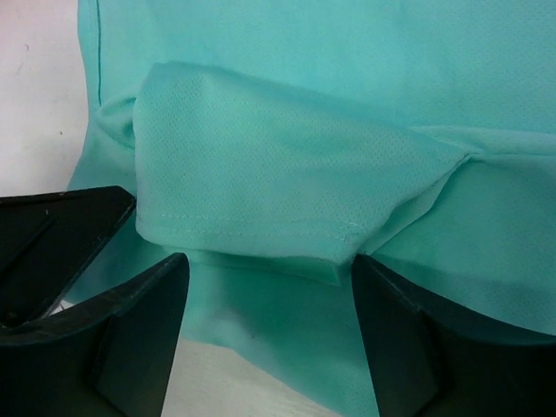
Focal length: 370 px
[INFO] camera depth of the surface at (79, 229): 171 mm
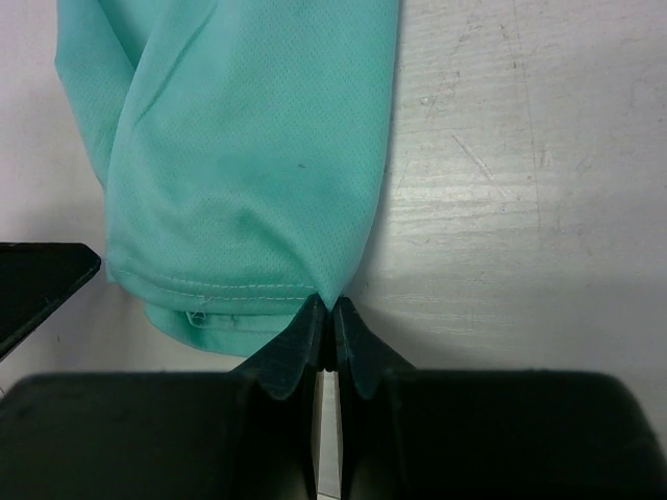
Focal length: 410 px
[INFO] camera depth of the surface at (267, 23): 157 mm
